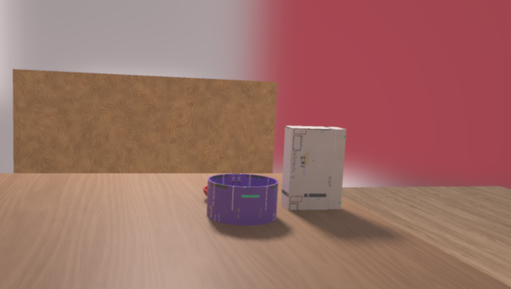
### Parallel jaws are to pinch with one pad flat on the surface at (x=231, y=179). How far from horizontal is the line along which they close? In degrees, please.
0

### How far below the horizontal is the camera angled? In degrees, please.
7

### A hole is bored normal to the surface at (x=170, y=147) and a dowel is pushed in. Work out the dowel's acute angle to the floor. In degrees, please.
0

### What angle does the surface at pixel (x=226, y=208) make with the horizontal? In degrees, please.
90

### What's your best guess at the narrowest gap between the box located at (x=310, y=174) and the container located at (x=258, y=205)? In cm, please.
3.6

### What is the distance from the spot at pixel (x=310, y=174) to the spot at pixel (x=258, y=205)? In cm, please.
14.1

